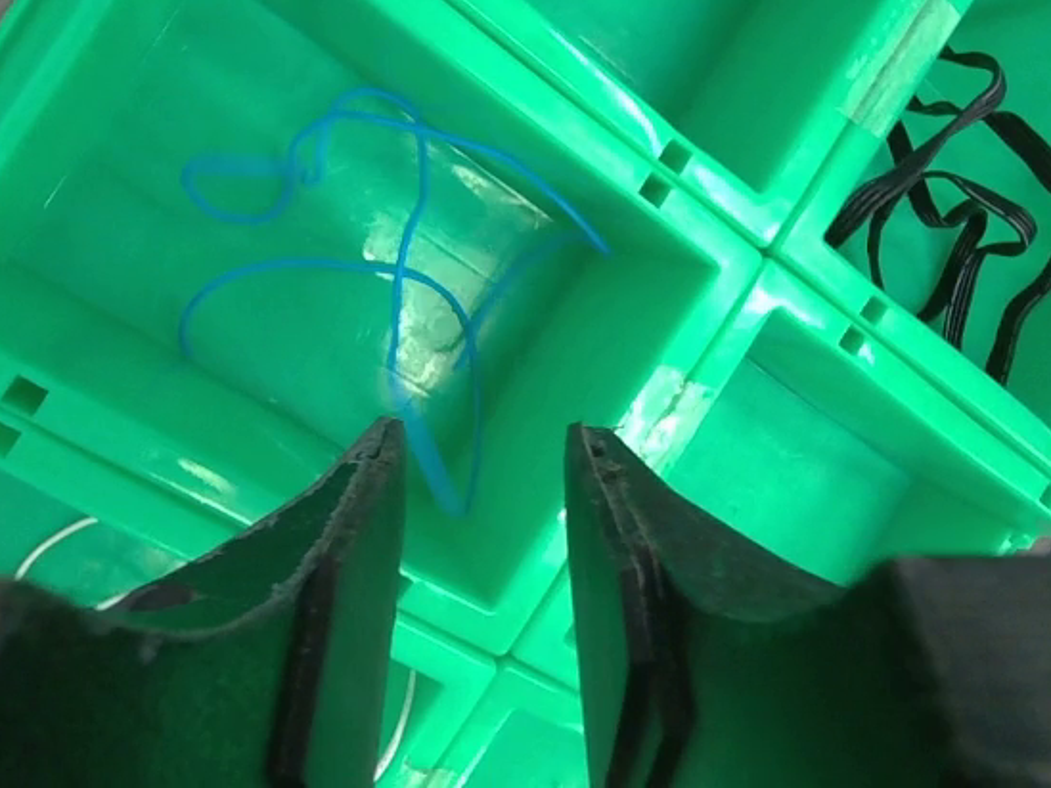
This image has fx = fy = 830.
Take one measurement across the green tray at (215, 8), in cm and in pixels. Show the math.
Physical span ≈ 12.0 cm
Edge pixels: (142, 485), (475, 30)
Span in pixels = sqrt((475 - 142)^2 + (485 - 30)^2) = 564 px
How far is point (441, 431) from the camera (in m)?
0.270
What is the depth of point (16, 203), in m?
0.207
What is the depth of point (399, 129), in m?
0.251
